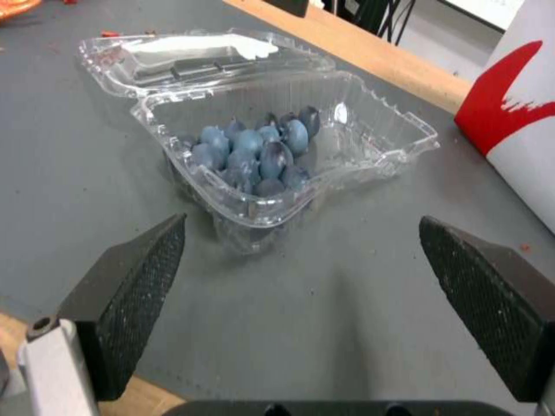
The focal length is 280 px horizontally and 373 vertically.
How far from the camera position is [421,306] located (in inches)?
6.14

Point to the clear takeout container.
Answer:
(278, 151)

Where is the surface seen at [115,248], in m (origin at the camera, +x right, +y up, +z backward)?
(-0.052, -0.009, -0.089)

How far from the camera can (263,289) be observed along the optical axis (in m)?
0.132

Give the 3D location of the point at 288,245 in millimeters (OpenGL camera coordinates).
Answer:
(6, -14, -153)

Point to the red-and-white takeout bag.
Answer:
(515, 110)

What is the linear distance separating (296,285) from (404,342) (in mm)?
57

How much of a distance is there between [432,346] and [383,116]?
16.0 centimetres

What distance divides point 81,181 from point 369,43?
1.740 feet

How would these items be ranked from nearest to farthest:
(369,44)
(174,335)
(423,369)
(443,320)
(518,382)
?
1. (518,382)
2. (174,335)
3. (423,369)
4. (443,320)
5. (369,44)

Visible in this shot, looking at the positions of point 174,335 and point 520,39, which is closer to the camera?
point 174,335

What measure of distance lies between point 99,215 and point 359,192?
0.162 m

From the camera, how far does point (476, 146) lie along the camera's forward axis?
1.113 feet

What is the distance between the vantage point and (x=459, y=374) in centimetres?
13.6

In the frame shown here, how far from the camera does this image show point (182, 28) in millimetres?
298

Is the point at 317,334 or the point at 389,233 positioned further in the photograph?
the point at 389,233

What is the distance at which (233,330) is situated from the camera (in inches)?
4.57

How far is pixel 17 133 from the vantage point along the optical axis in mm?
144

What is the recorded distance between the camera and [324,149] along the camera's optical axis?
0.224 m
